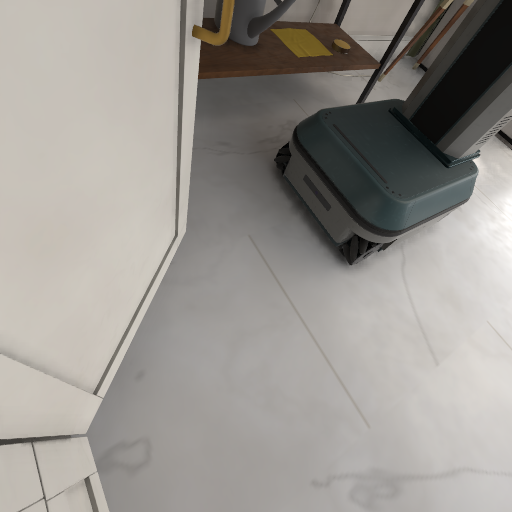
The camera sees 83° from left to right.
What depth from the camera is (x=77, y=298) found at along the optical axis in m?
0.297

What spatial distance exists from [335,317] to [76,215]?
2.372ft

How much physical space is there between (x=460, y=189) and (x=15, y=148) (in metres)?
1.075

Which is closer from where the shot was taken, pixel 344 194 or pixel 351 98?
pixel 344 194

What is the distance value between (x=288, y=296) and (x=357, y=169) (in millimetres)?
399

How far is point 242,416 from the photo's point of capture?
2.086ft

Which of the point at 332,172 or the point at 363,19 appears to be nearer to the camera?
the point at 332,172

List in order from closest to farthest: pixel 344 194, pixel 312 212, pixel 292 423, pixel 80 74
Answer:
1. pixel 80 74
2. pixel 292 423
3. pixel 344 194
4. pixel 312 212

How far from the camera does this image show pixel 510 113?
0.783 metres

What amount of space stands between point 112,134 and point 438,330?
1000mm

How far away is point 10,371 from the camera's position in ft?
0.713

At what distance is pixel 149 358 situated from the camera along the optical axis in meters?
0.648

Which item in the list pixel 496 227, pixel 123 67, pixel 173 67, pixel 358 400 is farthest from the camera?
pixel 496 227

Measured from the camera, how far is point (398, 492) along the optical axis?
0.637 metres

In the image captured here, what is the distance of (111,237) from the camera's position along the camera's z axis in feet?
1.068

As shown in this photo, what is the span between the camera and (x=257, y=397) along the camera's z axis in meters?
0.663

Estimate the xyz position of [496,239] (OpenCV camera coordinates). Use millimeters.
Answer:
(1009, -69, 1202)

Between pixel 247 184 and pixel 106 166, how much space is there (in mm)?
764

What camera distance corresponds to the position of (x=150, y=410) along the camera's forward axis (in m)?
0.599

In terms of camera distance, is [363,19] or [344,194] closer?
[344,194]

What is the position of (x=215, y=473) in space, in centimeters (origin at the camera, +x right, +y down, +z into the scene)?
(-8.1, 43.5, 57.3)

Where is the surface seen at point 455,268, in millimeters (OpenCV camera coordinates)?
(731, 46, 1050)

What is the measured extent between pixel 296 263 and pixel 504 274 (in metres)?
0.861
